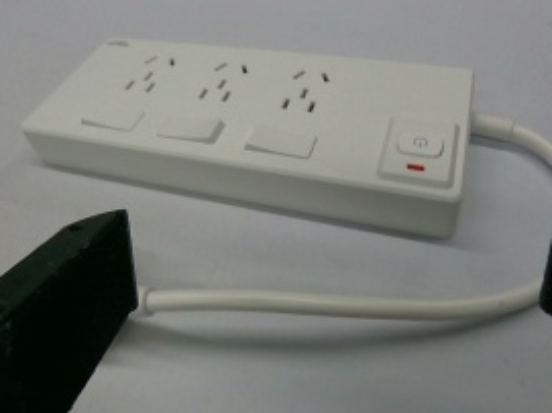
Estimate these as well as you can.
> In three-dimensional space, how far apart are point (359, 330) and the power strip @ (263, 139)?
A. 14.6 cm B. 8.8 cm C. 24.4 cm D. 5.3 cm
B. 8.8 cm
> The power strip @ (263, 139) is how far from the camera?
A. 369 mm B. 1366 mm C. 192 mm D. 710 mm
C. 192 mm
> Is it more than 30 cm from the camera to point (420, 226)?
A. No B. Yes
A. No
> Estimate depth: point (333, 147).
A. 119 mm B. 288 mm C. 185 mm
C. 185 mm
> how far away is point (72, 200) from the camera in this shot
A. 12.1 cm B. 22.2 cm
B. 22.2 cm
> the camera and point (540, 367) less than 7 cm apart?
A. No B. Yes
A. No
